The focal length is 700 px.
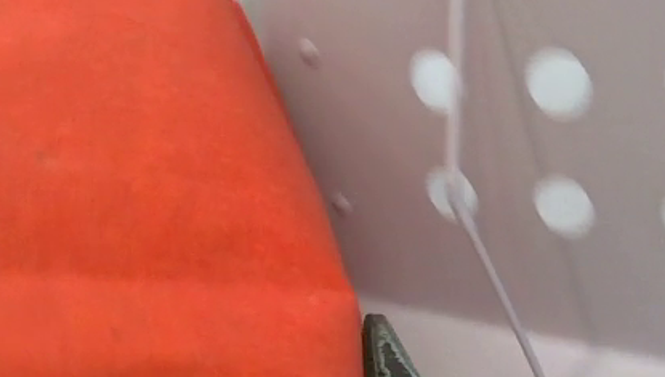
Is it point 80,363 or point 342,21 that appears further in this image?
point 342,21

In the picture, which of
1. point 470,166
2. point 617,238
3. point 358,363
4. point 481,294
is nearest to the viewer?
point 358,363

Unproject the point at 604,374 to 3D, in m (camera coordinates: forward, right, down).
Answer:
(0.238, 0.097, 0.066)

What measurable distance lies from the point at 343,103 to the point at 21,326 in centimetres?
16.5

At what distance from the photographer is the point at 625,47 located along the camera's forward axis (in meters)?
0.198

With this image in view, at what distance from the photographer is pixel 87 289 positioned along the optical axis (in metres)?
0.130

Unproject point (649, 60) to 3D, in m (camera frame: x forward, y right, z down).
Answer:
(0.195, 0.091, -0.037)

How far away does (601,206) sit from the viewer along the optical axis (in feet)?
0.731

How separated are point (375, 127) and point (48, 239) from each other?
0.151m

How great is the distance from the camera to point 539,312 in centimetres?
25.6

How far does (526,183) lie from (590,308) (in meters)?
0.052

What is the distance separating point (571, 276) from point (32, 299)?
0.179 meters

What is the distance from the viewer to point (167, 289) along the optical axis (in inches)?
5.18

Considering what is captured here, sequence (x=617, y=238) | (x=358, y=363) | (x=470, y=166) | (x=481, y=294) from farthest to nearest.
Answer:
(x=481, y=294) > (x=470, y=166) > (x=617, y=238) > (x=358, y=363)

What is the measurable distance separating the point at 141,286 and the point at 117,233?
12 millimetres

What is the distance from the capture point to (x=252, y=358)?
0.121m

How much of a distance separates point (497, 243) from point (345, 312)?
13.3 centimetres

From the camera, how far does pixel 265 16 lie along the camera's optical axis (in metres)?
0.273

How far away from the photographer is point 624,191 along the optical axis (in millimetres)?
216

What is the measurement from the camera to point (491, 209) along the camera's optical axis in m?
0.249

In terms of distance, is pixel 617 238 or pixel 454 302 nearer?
pixel 617 238

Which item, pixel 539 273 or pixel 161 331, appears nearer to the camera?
pixel 161 331

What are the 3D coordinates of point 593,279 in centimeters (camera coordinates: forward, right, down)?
(23.6, 9.2, 3.2)
